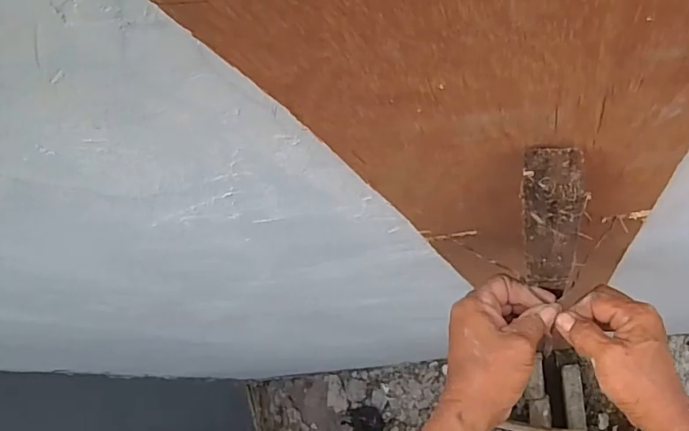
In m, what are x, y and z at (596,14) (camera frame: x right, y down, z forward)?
(0.081, -0.075, 0.170)

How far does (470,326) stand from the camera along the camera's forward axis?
1.306 feet

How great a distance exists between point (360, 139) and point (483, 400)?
217mm

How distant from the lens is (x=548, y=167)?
11.16 inches

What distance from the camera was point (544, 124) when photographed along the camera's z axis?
0.866 ft

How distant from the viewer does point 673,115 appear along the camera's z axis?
242 mm

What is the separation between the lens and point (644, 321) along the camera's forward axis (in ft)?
1.209

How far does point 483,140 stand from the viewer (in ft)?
0.936

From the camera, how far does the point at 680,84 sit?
211 millimetres

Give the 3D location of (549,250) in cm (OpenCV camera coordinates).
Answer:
(13.0, 2.1, 33.3)

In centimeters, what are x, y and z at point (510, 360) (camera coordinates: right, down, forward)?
(11.9, 10.4, 37.2)

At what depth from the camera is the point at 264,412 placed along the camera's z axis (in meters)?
2.561

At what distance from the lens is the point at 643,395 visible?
1.136ft
